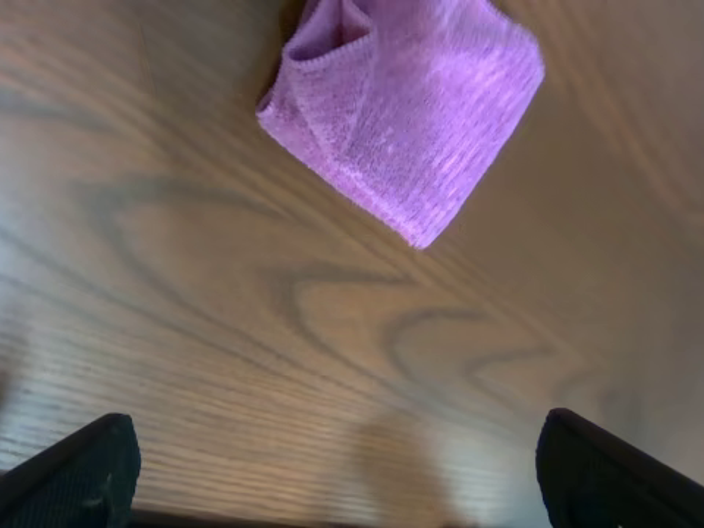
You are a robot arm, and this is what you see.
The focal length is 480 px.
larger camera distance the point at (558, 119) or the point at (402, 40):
point at (558, 119)
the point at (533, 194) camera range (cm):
38.6
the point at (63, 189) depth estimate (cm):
21.8
